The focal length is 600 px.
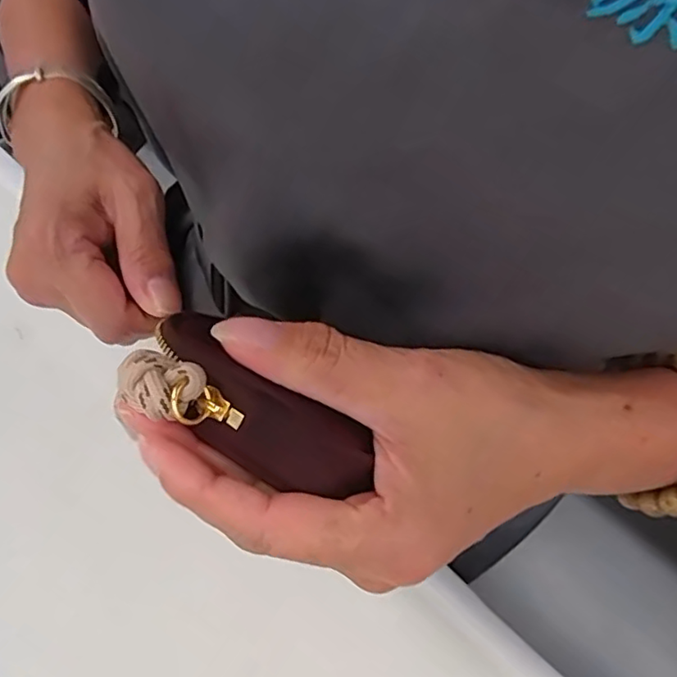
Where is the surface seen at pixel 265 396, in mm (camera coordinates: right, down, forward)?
(-21, 18, 170)

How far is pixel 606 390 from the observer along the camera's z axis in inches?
7.61

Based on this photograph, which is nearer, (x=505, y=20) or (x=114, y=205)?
(x=505, y=20)

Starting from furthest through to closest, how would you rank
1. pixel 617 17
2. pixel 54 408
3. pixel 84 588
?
pixel 54 408 > pixel 84 588 > pixel 617 17

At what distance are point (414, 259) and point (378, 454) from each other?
54 mm

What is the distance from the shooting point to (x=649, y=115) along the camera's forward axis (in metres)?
0.134

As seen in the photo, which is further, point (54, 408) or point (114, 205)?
point (54, 408)

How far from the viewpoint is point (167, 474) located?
15.3 cm

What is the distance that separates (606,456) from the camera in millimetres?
191

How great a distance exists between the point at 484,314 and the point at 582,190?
0.142ft

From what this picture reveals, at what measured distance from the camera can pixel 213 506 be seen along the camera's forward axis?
5.95 inches

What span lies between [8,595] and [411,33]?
334mm

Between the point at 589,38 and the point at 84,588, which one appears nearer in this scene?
the point at 589,38

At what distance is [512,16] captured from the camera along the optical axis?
132mm

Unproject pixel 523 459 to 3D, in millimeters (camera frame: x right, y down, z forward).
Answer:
(51, 36, 179)

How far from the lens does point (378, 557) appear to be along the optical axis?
0.510 ft

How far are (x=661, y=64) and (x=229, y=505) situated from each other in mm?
127

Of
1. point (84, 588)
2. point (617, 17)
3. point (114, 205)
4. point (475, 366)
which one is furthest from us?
point (84, 588)

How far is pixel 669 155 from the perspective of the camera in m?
0.136

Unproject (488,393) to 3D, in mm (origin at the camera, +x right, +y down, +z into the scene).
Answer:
(40, 17, 177)

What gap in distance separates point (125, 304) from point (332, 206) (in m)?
0.105

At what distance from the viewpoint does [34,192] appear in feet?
0.811
